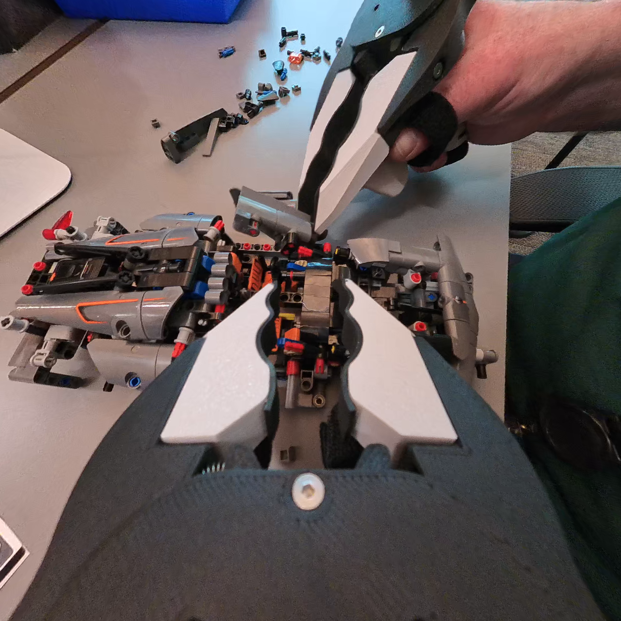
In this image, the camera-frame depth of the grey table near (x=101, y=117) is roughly 29.8cm.
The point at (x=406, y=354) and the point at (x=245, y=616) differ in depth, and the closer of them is the point at (x=245, y=616).
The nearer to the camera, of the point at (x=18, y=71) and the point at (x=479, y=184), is the point at (x=479, y=184).
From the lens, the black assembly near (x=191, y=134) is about 26.5cm away.
